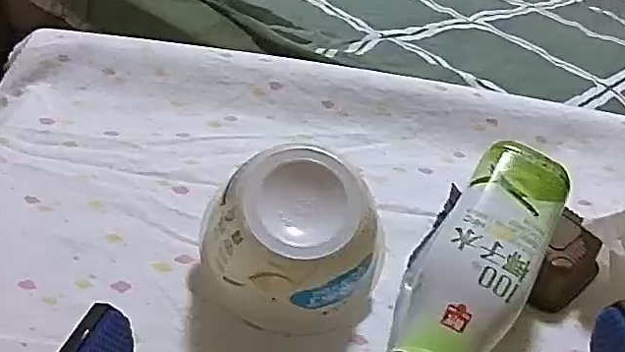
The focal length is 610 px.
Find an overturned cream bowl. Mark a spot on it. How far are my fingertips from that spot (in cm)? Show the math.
Where the fingertips would meet: pixel (352, 308), depth ≈ 13.1 cm
Overturned cream bowl: pixel (292, 240), depth ≈ 25.2 cm
Ahead = object depth − fingertip depth = 25.2 − 13.1 = 12.1 cm
Right of the fingertips ≈ -2.6 cm
Down from the fingertips ≈ 0.3 cm
Total distance = √(ahead² + right² + down²) = √(12.1² + (-2.6)² + 0.3²) = 12.4 cm
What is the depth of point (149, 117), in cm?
41.4
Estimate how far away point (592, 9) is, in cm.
161.9
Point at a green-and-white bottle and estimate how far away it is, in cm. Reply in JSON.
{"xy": [479, 280], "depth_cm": 25.2}
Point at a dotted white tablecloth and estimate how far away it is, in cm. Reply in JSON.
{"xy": [123, 192], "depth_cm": 34.5}
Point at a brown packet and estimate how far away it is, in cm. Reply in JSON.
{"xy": [567, 271], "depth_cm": 31.8}
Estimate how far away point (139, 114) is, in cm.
41.3
